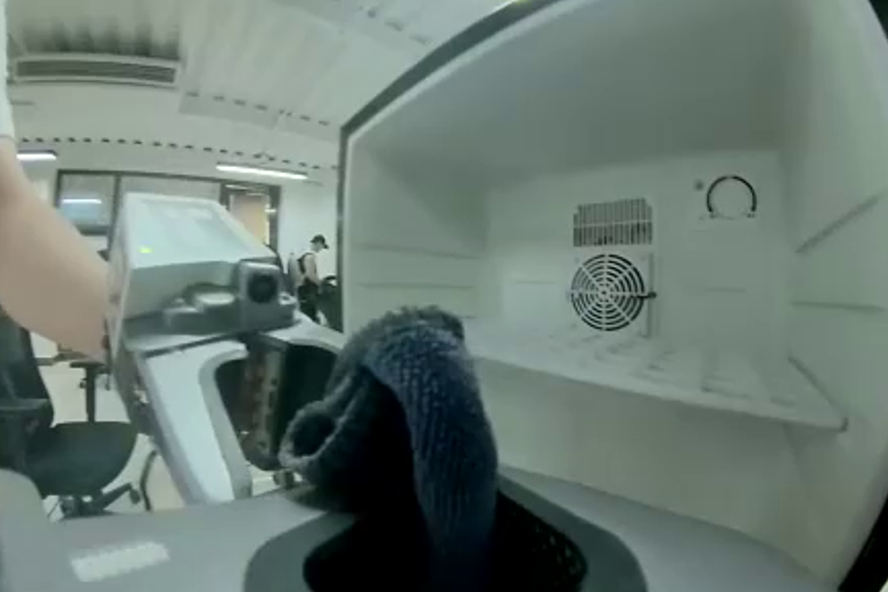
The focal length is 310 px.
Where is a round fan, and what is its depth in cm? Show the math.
Pixel: (607, 294)
Endpoints: (582, 319), (636, 265)
Span in pixels = √((636 - 582)² + (319 - 265)²) = 76 px
Actual span ≈ 8.0 cm
Distance = focal length · actual span / span in pixels = 310 · 8.0 / 76 = 32.6 cm
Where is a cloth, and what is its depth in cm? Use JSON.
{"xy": [379, 401], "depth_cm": 8.2}
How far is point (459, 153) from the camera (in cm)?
30.4
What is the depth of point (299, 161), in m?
3.980
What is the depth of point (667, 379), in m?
0.151
